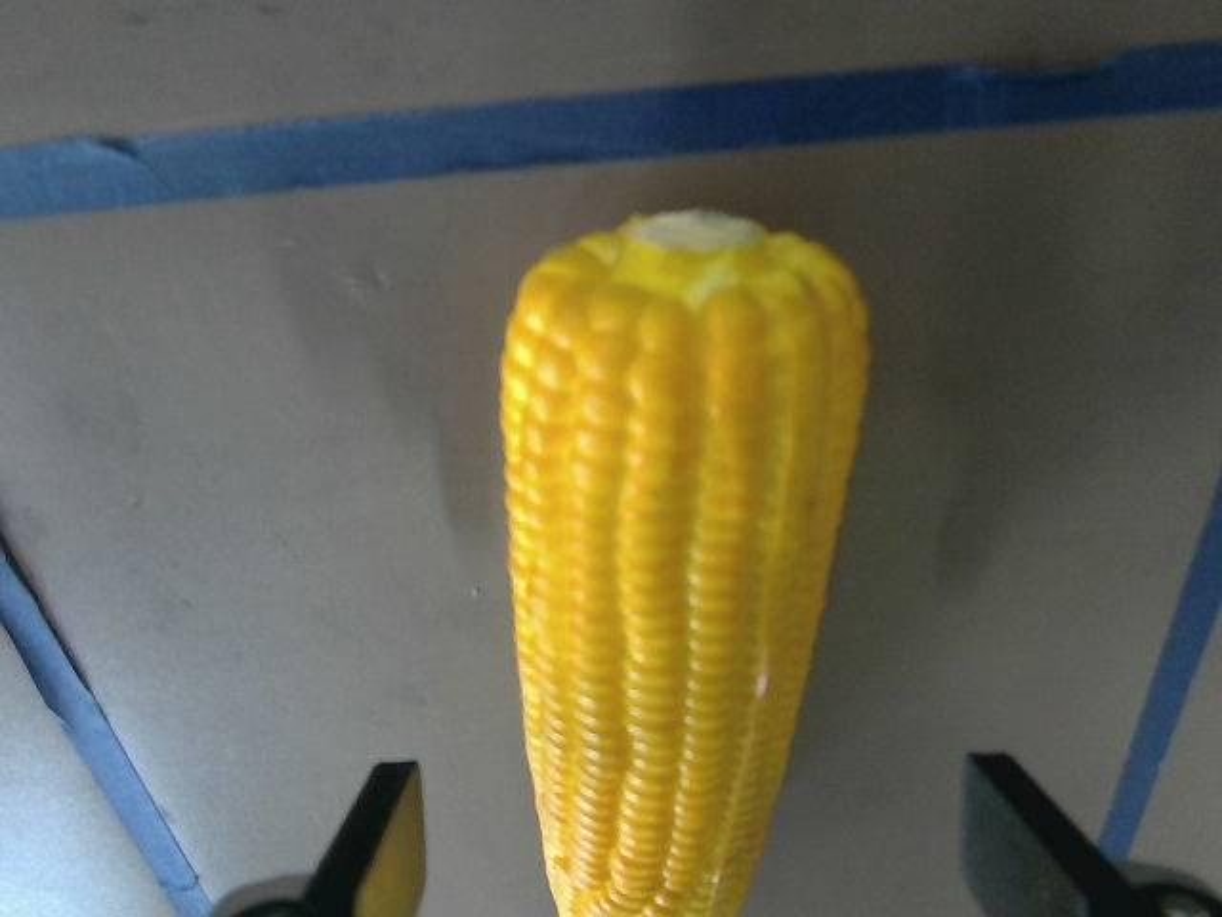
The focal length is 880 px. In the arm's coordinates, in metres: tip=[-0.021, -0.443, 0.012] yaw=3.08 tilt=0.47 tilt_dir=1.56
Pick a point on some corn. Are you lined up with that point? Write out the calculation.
Corn: at (684, 362)
Going straight down, the gripper lands at: (684, 778)
Error right in the image ≈ -0.003 m
Error up in the image ≈ 0.089 m
Image right, in the arm's axes = (cos(yaw), sin(yaw)) = (cos(3.08), sin(3.08)) = (-0.998, 0.062)
Image up, in the arm's axes = (-sin(yaw), cos(yaw)) = (-0.062, -0.998)
Move = error right × image right + error up × image up = -0.003 × (-0.998, 0.062) + 0.089 × (-0.062, -0.998) = (-0.003, -0.089) m
New position = tip + move = (-0.021, -0.443) + (-0.003, -0.089) = (-0.024, -0.532) m
Length of the move = √((-0.003)² + (-0.089)²) = 0.089 m
Lined up (within 0.02 m)? 0.089 ≥ 0.02, so no
